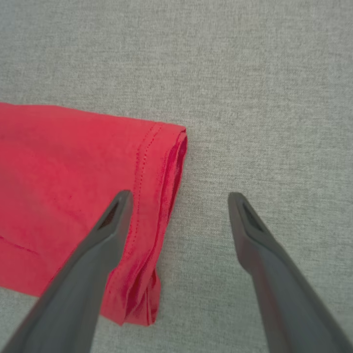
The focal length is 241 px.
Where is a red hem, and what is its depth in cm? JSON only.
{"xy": [152, 196], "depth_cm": 12.8}
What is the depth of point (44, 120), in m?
0.152
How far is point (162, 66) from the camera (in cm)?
16.2
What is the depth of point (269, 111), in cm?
14.6
